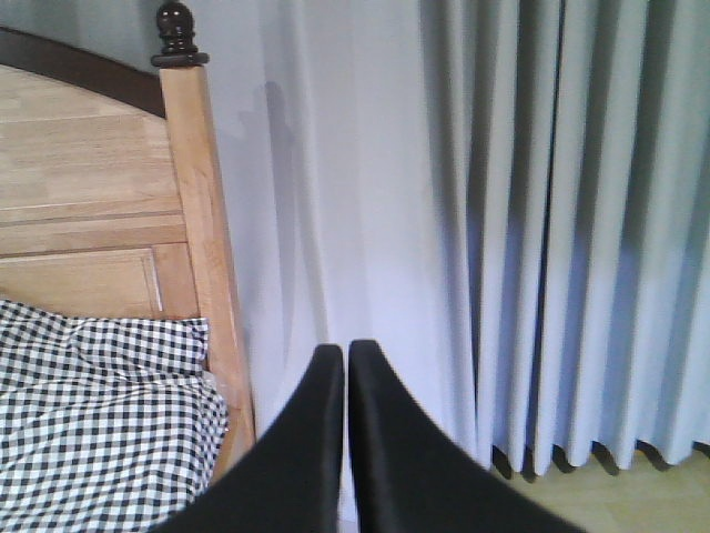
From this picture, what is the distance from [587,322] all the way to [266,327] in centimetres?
72.3

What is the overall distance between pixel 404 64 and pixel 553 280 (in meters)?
0.566

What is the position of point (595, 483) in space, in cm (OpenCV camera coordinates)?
(61.9, 59.4, 137.7)

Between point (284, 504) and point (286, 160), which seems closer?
point (284, 504)

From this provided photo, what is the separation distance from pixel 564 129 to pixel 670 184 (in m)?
0.263

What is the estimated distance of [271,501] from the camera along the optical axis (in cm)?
6.4

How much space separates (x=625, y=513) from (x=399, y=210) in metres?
0.902

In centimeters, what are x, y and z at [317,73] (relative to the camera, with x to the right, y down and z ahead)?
(-4.8, -30.6, 99.6)

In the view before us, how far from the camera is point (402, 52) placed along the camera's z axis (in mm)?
998

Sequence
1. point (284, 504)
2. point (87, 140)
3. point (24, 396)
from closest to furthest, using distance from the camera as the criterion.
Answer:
point (284, 504) < point (24, 396) < point (87, 140)

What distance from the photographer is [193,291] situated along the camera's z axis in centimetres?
100.2

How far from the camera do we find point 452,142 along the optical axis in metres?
1.111

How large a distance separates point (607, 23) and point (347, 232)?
25.70 inches

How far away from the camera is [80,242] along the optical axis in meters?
0.970

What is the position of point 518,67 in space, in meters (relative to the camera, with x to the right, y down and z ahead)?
(0.346, -0.351, 1.104)

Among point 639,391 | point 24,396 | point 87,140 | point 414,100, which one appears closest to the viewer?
point 24,396

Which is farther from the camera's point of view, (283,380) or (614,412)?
(614,412)

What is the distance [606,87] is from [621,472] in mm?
953

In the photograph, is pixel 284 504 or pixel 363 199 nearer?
pixel 284 504

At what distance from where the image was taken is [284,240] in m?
1.106

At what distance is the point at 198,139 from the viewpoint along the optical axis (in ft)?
2.968

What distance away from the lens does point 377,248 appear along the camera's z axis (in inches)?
42.85

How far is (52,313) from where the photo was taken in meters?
0.990
